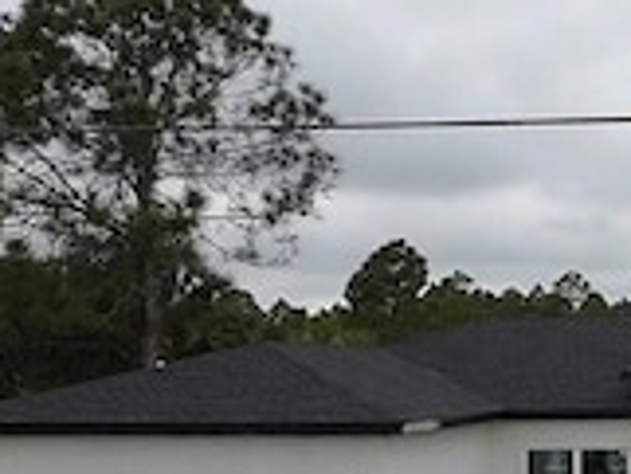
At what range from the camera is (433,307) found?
57998mm

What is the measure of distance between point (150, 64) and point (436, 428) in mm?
17937

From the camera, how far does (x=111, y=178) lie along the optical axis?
39977mm

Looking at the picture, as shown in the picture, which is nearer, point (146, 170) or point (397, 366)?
point (397, 366)

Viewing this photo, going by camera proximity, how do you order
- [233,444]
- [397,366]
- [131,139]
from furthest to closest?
[131,139]
[397,366]
[233,444]

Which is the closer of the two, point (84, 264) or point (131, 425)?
point (131, 425)

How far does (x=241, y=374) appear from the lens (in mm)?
23699

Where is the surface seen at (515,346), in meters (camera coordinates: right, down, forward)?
(2.84, 1.57, 29.03)

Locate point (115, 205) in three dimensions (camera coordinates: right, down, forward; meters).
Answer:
(-3.80, -0.62, 39.99)

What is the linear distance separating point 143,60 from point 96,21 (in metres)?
1.15

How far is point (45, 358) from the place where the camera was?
128ft

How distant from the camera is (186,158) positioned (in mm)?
39884

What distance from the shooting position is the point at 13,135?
39.5 m

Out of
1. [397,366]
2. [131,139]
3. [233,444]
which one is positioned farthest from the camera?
[131,139]

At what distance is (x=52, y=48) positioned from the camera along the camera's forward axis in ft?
130

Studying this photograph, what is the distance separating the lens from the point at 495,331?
2993cm

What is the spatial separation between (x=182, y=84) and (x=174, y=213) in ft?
8.22

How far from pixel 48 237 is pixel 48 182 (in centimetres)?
106

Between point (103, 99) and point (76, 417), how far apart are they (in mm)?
17588

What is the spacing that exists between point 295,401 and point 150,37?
59.5ft

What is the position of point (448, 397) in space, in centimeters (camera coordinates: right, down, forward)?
(164, 197, 2519)

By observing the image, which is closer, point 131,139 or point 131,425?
point 131,425

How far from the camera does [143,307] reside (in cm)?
3971
